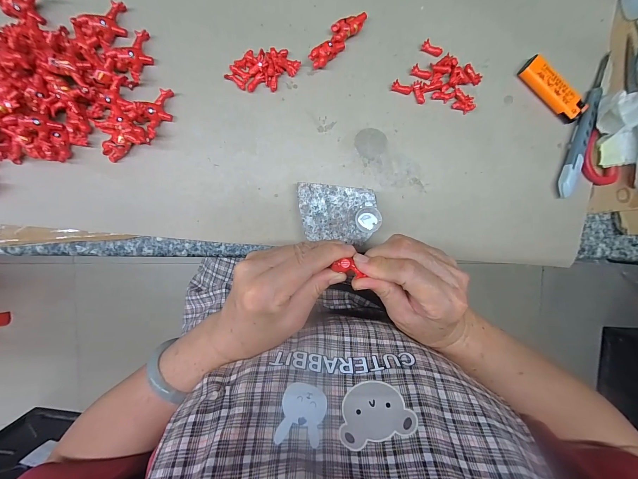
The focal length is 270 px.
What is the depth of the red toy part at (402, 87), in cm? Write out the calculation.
Edge pixels: (392, 83), (412, 92)
Actual size parallel to the image plane ≈ 2.4 cm
Size in the image = √((412 − 392)² + (92 − 83)²) = 22 px
Distance from the camera = focal length × actual size / size in the image = 270 × 2.4 / 22 = 29.5 cm
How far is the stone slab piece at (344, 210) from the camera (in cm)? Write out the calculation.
Edge pixels: (299, 210), (382, 219)
Actual size parallel to the image plane ≈ 9.0 cm
Size in the image = √((382 − 299)² + (219 − 210)²) = 83 px
Distance from the camera = focal length × actual size / size in the image = 270 × 9.0 / 83 = 29.3 cm
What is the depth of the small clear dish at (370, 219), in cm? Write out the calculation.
Edge pixels: (355, 219), (381, 219)
Actual size parallel to the image plane ≈ 2.8 cm
Size in the image = 381 − 355 = 26 px
Distance from the camera = focal length × actual size / size in the image = 270 × 2.8 / 26 = 29.1 cm
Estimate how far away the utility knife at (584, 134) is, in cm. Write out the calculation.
Edge pixels: (607, 53), (562, 198)
Actual size parallel to the image plane ≈ 16.3 cm
Size in the image = √((607 − 562)² + (198 − 53)²) = 152 px
Distance from the camera = focal length × actual size / size in the image = 270 × 16.3 / 152 = 29.0 cm
